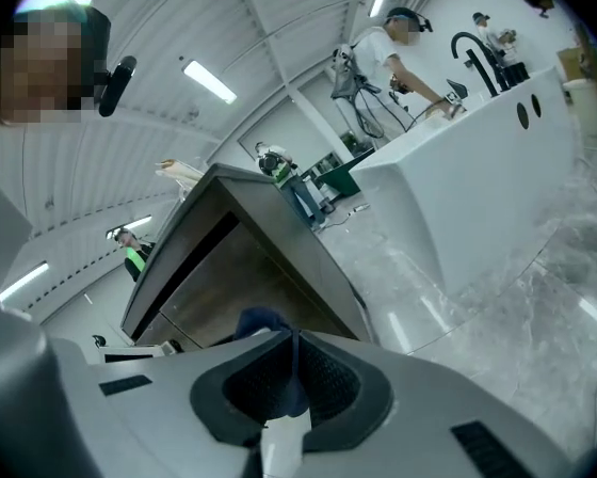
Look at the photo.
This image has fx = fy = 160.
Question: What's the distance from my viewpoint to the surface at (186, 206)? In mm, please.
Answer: 229 millimetres

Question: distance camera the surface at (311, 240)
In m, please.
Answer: 0.561 metres

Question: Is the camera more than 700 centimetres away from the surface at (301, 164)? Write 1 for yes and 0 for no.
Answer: 0

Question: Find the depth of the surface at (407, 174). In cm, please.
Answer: 37.8 centimetres

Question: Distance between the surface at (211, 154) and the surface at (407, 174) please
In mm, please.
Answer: 4119 millimetres

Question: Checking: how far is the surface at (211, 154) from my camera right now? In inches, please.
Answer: 129.2 inches

